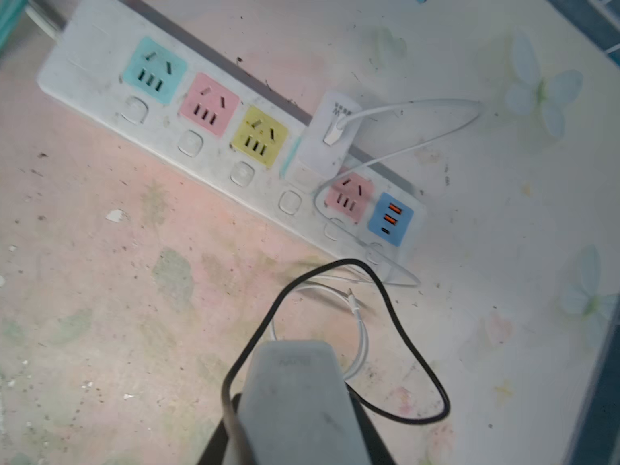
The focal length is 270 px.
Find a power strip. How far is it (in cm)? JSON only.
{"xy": [128, 68], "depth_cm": 19.3}
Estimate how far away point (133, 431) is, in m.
0.22
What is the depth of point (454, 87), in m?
0.29
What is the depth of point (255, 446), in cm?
6.0
